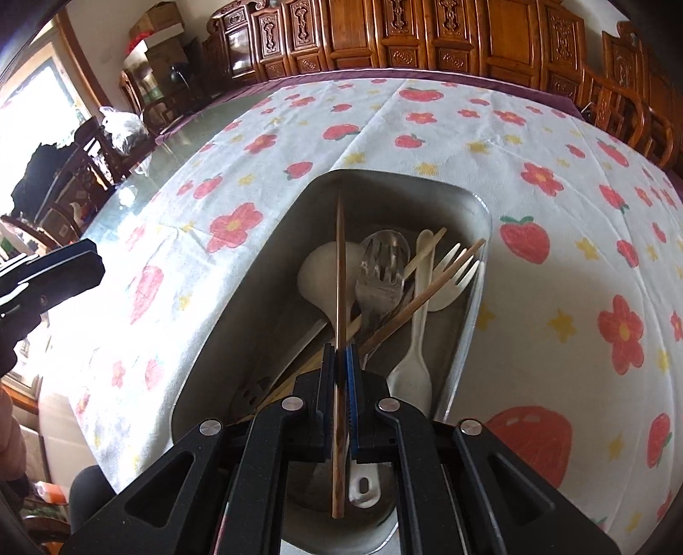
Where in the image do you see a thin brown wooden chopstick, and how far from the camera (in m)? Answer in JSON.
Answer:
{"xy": [340, 264], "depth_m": 0.146}

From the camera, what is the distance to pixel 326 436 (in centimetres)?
6.9

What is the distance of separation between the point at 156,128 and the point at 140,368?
164.4 cm

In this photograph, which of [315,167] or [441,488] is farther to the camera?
[315,167]

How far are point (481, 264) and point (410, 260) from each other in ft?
0.192

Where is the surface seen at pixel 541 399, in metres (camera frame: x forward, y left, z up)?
(0.118, -0.127, -0.070)

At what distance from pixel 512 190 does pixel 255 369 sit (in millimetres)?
274

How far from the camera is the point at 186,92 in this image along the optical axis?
1.080 meters

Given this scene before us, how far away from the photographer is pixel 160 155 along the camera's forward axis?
1.685ft

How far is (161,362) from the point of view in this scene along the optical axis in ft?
0.618

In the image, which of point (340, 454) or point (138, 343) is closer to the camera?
point (340, 454)

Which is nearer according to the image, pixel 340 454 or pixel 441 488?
pixel 441 488

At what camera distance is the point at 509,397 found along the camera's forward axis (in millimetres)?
126

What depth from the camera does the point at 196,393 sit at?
12.1 centimetres

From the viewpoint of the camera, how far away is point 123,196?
1.473 ft

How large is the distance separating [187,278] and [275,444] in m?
0.224

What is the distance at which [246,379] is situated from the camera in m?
0.159

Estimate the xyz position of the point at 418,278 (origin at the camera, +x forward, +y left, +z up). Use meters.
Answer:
(0.164, -0.050, 0.006)
